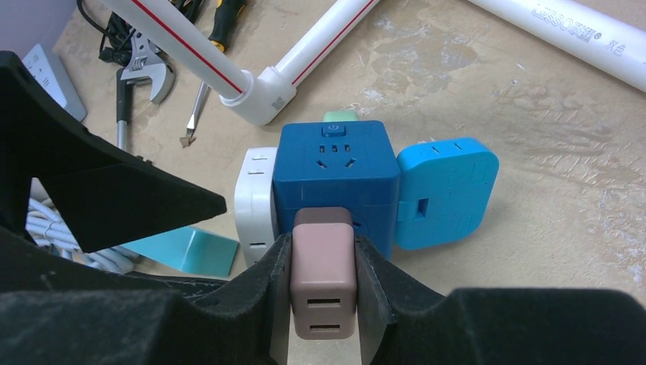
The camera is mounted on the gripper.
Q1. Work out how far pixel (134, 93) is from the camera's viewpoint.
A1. 395 mm

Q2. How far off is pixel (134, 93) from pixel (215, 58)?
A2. 234 mm

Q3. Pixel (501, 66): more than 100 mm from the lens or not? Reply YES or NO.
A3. YES

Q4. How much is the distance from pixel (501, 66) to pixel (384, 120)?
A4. 91 mm

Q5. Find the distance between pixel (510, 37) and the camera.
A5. 240 mm

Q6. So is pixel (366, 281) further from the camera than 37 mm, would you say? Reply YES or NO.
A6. YES

